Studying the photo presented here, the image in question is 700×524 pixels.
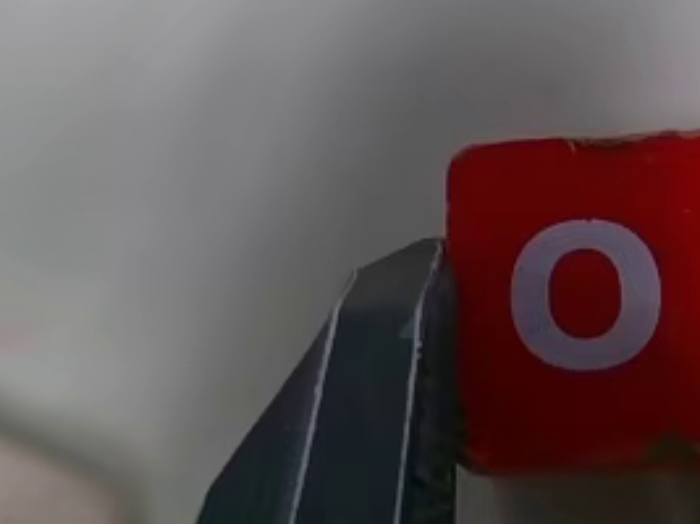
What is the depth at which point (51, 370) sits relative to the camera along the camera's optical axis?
117mm

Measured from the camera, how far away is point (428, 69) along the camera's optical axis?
0.387 ft

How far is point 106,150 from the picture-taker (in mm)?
128

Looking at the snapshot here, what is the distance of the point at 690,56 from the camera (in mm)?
109

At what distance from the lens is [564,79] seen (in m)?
0.11

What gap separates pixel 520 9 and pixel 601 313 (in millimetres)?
43

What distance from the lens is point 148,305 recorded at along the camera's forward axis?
0.12 m

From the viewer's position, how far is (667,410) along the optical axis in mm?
89

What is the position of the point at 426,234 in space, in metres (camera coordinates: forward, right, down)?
(0.107, 0.008, -0.003)

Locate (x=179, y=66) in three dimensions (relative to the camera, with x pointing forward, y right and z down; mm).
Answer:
(130, -21, -24)

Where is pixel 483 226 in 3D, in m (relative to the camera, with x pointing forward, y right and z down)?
(0.099, 0.013, -0.003)

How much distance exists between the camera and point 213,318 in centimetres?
11.4

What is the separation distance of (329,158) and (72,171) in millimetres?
33

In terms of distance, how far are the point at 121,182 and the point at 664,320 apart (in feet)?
0.22

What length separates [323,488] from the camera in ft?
0.22

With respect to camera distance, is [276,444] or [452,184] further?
[452,184]

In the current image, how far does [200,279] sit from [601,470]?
0.05 m

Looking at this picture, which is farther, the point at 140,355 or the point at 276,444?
the point at 140,355

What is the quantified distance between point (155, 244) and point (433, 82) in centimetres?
3.7

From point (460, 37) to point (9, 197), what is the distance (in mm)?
58
